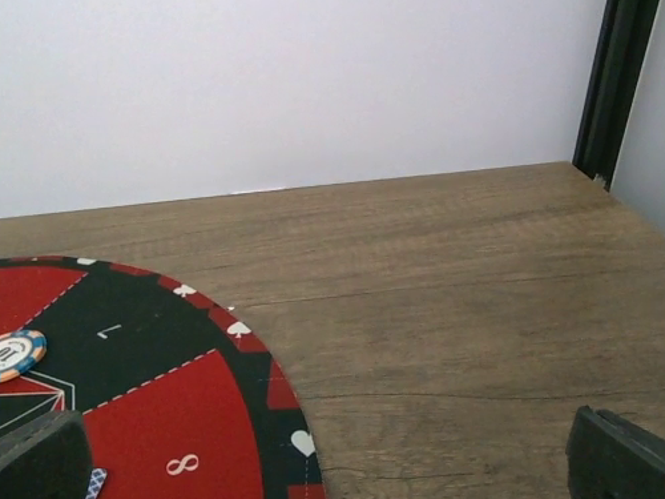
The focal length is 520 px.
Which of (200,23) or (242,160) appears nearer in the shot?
(200,23)

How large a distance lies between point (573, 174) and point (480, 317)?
22.6 cm

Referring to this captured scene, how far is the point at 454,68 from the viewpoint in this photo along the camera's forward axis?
0.463 m

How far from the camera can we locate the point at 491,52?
1.506 feet

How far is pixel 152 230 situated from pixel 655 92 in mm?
430

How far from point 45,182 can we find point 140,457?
13.31 inches

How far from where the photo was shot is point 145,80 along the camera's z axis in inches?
17.10

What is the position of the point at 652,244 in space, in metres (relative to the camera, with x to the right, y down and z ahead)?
(0.220, -0.004, 0.361)

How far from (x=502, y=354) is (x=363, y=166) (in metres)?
0.271

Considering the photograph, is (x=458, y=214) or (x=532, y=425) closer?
(x=532, y=425)

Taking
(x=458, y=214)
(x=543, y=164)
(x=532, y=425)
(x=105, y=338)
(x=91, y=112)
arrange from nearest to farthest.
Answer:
(x=532, y=425), (x=105, y=338), (x=458, y=214), (x=91, y=112), (x=543, y=164)

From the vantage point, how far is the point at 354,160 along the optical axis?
50.0 cm

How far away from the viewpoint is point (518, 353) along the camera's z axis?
27.8 cm

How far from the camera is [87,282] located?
14.00 inches

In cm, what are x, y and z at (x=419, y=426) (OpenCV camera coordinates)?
(4.0, 8.2, 24.0)

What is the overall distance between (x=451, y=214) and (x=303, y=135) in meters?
0.158

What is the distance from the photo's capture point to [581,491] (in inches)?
3.58

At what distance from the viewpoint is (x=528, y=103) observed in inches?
19.27

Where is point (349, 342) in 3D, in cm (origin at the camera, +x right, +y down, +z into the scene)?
(0.9, 5.2, 29.2)

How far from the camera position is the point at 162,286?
346 mm

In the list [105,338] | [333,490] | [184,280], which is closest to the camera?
[333,490]

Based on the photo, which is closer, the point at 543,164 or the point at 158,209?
the point at 158,209

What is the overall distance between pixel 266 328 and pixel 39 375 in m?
0.128
